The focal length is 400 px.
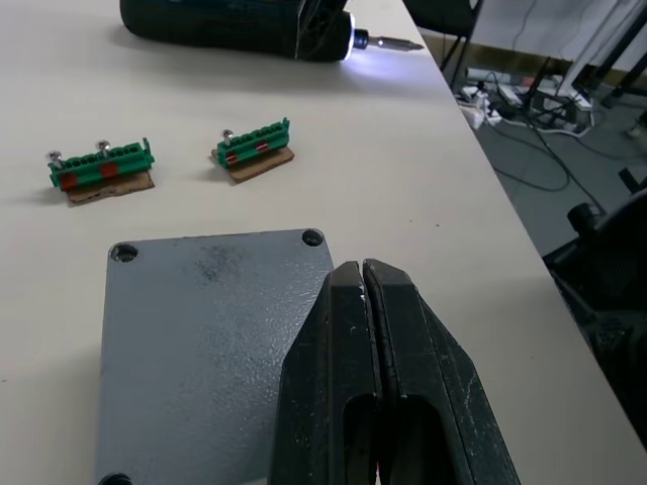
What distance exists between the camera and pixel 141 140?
0.784 ft

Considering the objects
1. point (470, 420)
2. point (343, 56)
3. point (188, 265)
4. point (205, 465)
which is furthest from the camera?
point (343, 56)

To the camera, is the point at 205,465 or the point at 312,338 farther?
the point at 205,465

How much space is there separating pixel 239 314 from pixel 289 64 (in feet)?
0.836

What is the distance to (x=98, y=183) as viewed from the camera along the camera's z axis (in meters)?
0.208

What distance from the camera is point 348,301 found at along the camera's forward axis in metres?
0.073

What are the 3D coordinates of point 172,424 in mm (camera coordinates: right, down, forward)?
(-39, 48, 103)

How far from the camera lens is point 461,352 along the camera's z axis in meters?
0.067

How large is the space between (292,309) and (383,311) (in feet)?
0.199

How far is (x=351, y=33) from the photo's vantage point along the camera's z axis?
1.032 feet

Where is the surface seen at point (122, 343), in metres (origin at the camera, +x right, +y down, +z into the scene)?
(-0.058, 0.030, 0.114)

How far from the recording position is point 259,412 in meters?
0.108

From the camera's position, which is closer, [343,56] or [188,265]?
[188,265]

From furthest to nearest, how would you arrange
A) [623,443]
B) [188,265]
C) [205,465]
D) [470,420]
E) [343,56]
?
[343,56]
[623,443]
[188,265]
[205,465]
[470,420]

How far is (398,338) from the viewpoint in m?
0.066

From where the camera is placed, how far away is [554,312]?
21.5 centimetres

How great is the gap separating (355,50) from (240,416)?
1.122ft

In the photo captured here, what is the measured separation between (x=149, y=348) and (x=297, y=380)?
69 mm

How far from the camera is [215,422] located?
10.5 centimetres

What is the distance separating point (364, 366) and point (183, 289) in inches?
3.25

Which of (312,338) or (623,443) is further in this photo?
(623,443)

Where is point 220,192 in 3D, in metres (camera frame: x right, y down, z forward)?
(-0.058, -0.028, 0.226)
